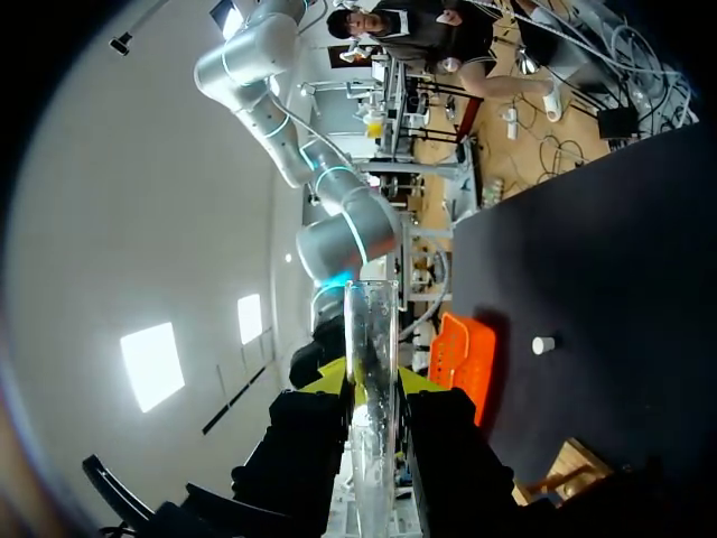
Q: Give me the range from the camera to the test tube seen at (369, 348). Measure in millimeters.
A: 101 mm
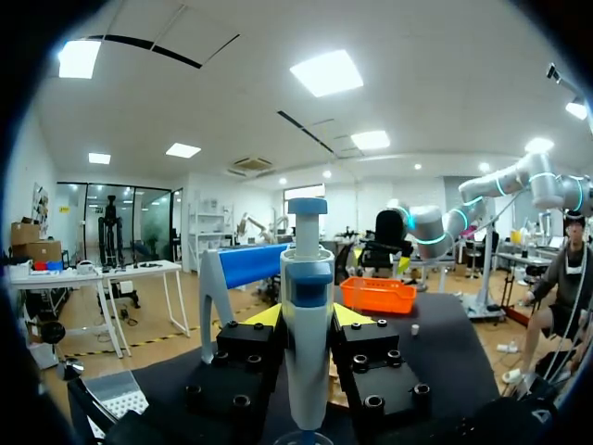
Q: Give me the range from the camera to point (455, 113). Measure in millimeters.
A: 1760 mm
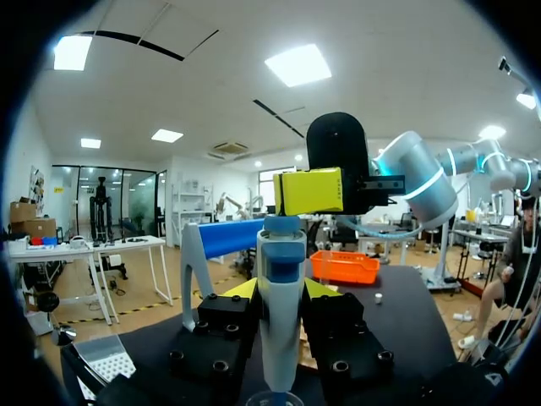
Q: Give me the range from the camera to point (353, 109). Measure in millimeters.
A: 2400 mm
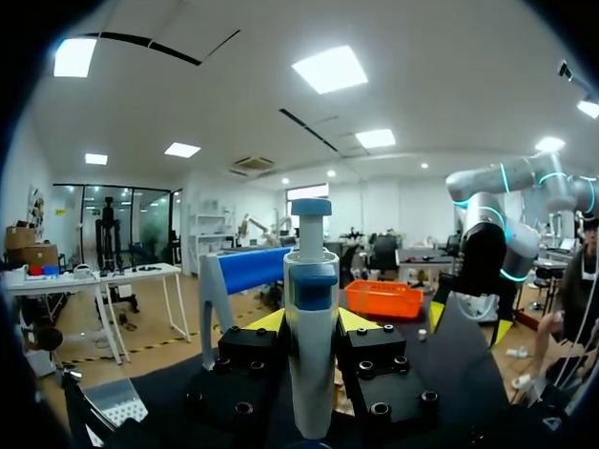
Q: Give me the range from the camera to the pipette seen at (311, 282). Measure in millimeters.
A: 74 mm
